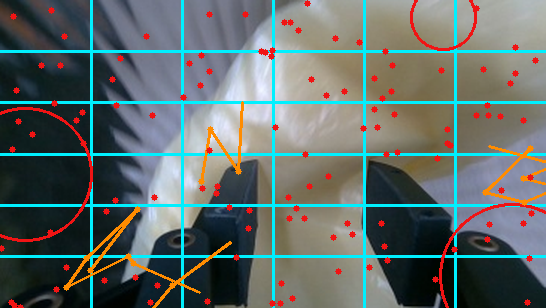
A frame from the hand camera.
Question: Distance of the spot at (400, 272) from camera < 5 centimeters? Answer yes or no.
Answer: no

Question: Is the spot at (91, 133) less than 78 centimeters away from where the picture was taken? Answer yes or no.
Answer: yes

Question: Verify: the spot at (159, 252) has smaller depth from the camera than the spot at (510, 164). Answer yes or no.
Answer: yes

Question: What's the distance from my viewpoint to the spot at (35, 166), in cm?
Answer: Somewhere near 31.6 centimeters.

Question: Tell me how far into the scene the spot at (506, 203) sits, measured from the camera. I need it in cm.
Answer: Maybe 32.0 centimeters.

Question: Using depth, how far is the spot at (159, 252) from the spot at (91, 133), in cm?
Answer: My estimate is 30.9 centimeters.

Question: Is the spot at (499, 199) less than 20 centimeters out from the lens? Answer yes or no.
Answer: no

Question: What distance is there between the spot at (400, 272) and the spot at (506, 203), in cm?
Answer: Close to 31.9 centimeters.

